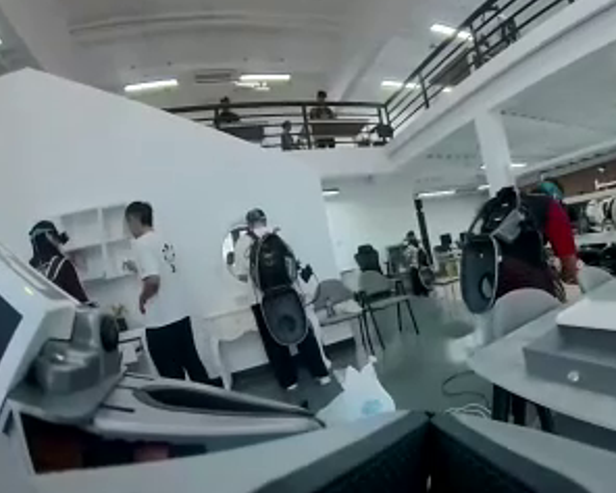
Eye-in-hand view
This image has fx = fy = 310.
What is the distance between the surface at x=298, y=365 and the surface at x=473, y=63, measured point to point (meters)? 3.91 m
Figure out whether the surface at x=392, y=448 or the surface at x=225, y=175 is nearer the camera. The surface at x=392, y=448
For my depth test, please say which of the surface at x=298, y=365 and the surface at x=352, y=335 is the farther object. The surface at x=352, y=335
